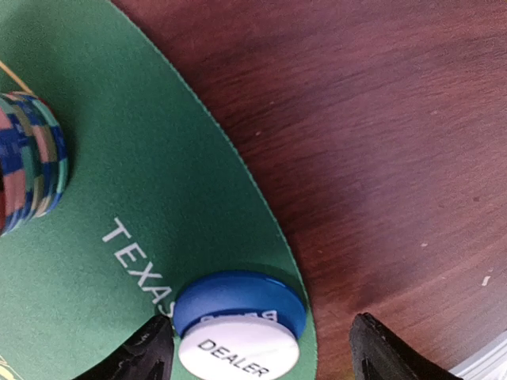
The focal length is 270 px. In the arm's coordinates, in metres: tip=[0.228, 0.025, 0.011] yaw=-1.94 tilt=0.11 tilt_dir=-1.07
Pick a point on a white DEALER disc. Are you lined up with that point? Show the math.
White DEALER disc: at (238, 347)
Where the gripper would land: (261, 332)
Error right in the image ≈ -0.008 m
Error up in the image ≈ -0.001 m
Image right, in the arm's axes = (cos(yaw), sin(yaw)) = (cos(-1.94), sin(-1.94)) = (-0.361, -0.933)
Image up, in the arm's axes = (-sin(yaw), cos(yaw)) = (0.933, -0.361)
Move = error right · image right + error up · image up = -0.008 · (-0.361, -0.933) + (-0.001) · (0.933, -0.361) = (0.002, 0.008) m
Goal = tip + move = (0.228, 0.025) + (0.002, 0.008) = (0.230, 0.033) m
Length of the move = √(0.002² + 0.008²) = 0.008 m
Lined up (within 0.02 m)? 0.008 < 0.02, so yes
